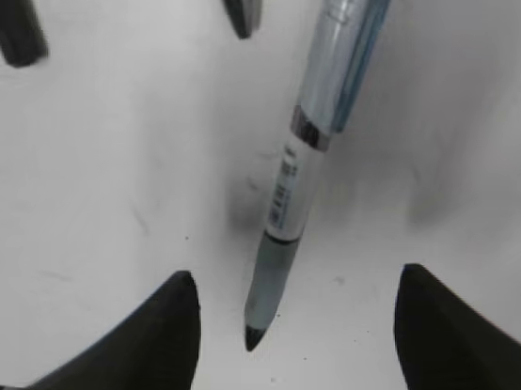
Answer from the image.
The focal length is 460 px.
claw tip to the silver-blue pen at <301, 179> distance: 0.034m
